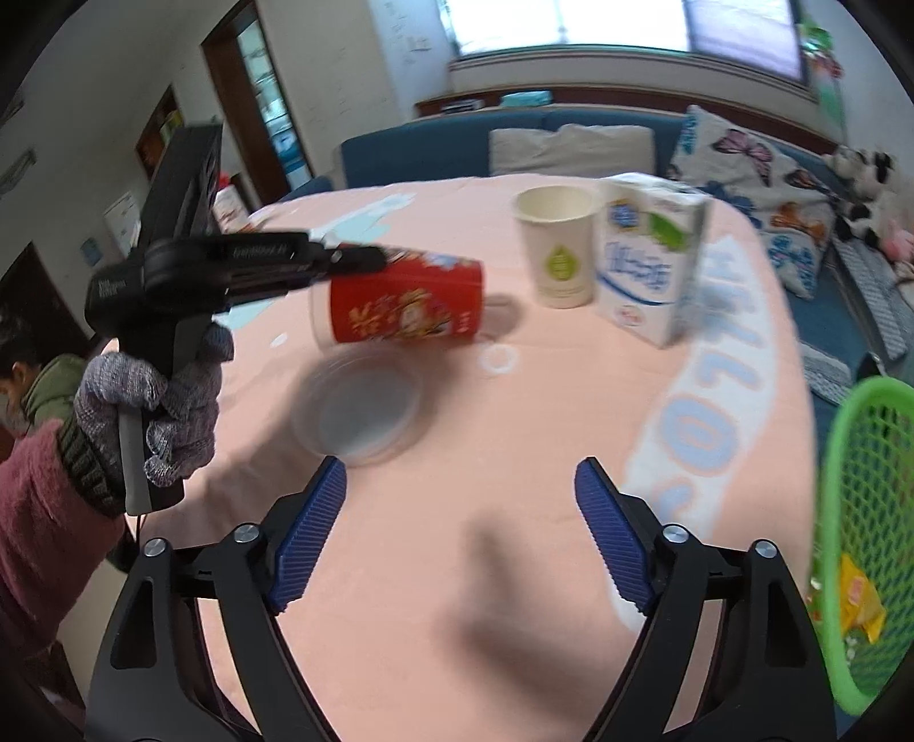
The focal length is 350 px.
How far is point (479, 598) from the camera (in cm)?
14.3
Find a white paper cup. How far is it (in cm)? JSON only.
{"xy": [550, 251], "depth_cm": 23.2}
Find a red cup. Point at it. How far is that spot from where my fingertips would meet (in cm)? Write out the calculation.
Where the fingertips would meet: at (463, 465), depth ~ 12.9 cm
Red cup: at (427, 294), depth ~ 22.9 cm
Forward = object depth - fingertip depth = 22.9 - 12.9 = 10.0 cm
Right of the fingertips ~ -2.3 cm
Down from the fingertips ~ -8.5 cm
Straight-line distance = sqrt(forward**2 + right**2 + down**2) = sqrt(10.0**2 + (-2.3)**2 + (-8.5)**2) = 13.3 cm
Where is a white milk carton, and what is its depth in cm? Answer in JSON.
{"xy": [655, 217], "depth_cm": 17.2}
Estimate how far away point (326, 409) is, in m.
0.248
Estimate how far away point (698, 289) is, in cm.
25.9
